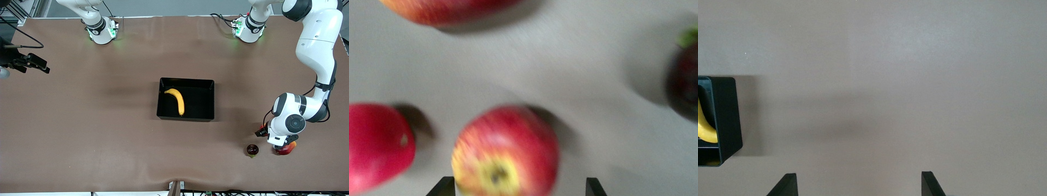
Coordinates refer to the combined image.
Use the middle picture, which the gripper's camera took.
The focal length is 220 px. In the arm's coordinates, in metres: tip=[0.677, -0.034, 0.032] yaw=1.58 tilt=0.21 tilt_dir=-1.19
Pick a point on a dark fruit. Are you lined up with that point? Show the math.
Dark fruit: pixel (696, 76)
Where the gripper would land: (520, 189)
Gap right in the image ≈ 0.105 m
Gap up in the image ≈ 0.082 m
Image right, in the arm's axes = (cos(yaw), sin(yaw)) = (cos(1.58), sin(1.58)) = (-0.009, 1.000)
Image up, in the arm's axes = (-sin(yaw), cos(yaw)) = (-1.000, -0.009)
Move = gap right × image right + gap up × image up = 0.105 × (-0.009, 1.000) + 0.082 × (-1.000, -0.009) = (-0.083, 0.104) m
Target = tip + move = (0.677, -0.034) + (-0.083, 0.104) = (0.594, 0.070) m
Length of the move = √((-0.083)² + 0.104²) = 0.133 m
Lined up (within 0.02 m)? 0.133 ≥ 0.02, so no
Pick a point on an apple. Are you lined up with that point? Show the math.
Apple: pixel (505, 162)
Where the gripper would land: (520, 189)
Gap right in the image ≈ -0.001 m
Gap up in the image ≈ 0.033 m
Image right, in the arm's axes = (cos(yaw), sin(yaw)) = (cos(1.58), sin(1.58)) = (-0.009, 1.000)
Image up, in the arm's axes = (-sin(yaw), cos(yaw)) = (-1.000, -0.009)
Move = gap right × image right + gap up × image up = -0.001 × (-0.009, 1.000) + 0.033 × (-1.000, -0.009) = (-0.033, -0.001) m
Target = tip + move = (0.677, -0.034) + (-0.033, -0.001) = (0.644, -0.035) m
Length of the move = √((-0.033)² + (-0.001)²) = 0.033 m
Lined up (within 0.02 m)? 0.033 ≥ 0.02, so no
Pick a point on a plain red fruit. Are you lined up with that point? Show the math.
Plain red fruit: pixel (378, 144)
Where the gripper would land: (520, 189)
Gap right in the image ≈ -0.103 m
Gap up in the image ≈ 0.036 m
Image right, in the arm's axes = (cos(yaw), sin(yaw)) = (cos(1.58), sin(1.58)) = (-0.009, 1.000)
Image up, in the arm's axes = (-sin(yaw), cos(yaw)) = (-1.000, -0.009)
Move = gap right × image right + gap up × image up = -0.103 × (-0.009, 1.000) + 0.036 × (-1.000, -0.009) = (-0.035, -0.103) m
Target = tip + move = (0.677, -0.034) + (-0.035, -0.103) = (0.642, -0.137) m
Length of the move = √((-0.035)² + (-0.103)²) = 0.109 m
Lined up (within 0.02 m)? 0.109 ≥ 0.02, so no
